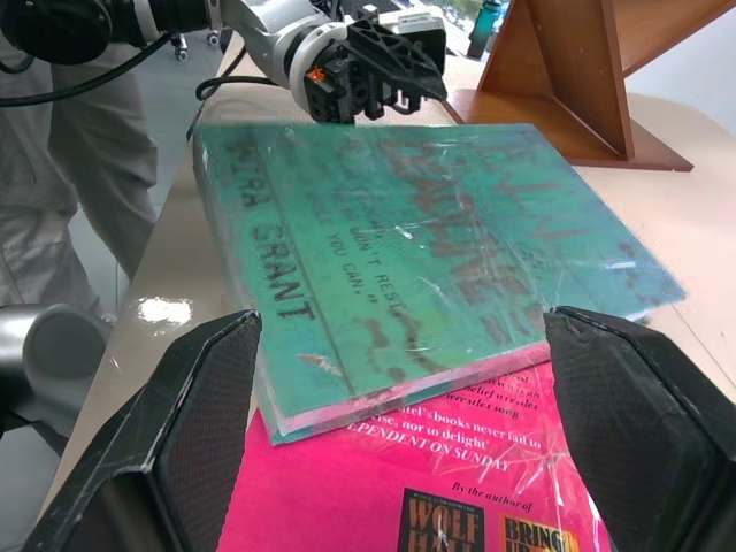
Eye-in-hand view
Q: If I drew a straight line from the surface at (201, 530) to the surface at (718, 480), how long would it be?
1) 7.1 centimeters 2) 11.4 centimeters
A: 1
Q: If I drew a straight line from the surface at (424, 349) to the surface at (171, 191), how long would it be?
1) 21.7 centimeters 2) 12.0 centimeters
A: 1
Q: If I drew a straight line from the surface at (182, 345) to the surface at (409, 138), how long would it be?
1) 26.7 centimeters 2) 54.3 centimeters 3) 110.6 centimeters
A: 1
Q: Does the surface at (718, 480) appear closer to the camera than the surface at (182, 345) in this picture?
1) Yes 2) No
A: 1
